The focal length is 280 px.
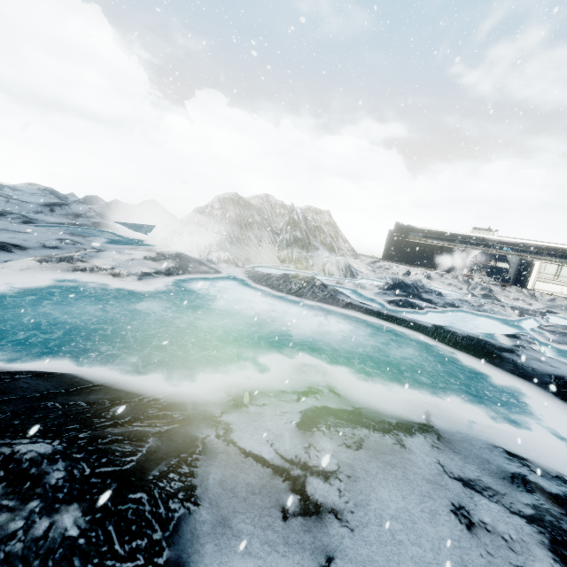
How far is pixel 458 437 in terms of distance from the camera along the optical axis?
5.05 m

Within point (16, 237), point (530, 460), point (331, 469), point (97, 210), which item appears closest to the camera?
point (331, 469)

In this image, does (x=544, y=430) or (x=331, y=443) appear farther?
(x=544, y=430)

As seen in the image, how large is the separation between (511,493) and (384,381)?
11.3 ft

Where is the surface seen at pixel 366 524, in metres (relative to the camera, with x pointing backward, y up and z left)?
(-3.10, -2.63, -0.91)

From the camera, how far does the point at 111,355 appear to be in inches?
252

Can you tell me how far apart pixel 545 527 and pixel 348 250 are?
29.6m

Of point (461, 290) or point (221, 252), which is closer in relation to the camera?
point (221, 252)

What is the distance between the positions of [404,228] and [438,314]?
22303 millimetres

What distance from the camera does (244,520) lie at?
3021 millimetres

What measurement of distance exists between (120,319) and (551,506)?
32.0ft

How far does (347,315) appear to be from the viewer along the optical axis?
39.9ft

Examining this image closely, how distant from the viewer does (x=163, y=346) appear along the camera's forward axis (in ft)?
23.7

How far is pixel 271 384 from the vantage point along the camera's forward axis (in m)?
5.87

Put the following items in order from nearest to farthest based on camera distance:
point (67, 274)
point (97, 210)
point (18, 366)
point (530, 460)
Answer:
1. point (530, 460)
2. point (18, 366)
3. point (67, 274)
4. point (97, 210)

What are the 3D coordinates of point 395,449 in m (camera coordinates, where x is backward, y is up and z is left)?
(-4.17, -2.44, -1.65)

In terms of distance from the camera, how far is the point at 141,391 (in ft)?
16.4

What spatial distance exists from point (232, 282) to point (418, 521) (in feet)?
42.3

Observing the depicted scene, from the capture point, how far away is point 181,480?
312cm

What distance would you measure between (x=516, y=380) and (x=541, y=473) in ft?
14.9

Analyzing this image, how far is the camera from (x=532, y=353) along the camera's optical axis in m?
9.82

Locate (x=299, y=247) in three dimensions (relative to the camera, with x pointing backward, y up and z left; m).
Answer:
(-24.28, 3.07, -1.40)

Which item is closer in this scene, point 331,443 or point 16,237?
point 331,443
